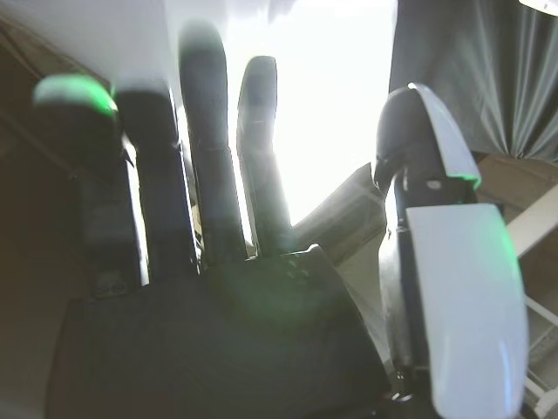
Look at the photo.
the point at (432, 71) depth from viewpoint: 37.4 inches
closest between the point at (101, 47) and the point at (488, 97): the point at (101, 47)
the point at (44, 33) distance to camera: 13.0 inches
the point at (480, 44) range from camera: 32.2 inches
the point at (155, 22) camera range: 15.5 inches
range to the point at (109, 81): 16.0 inches
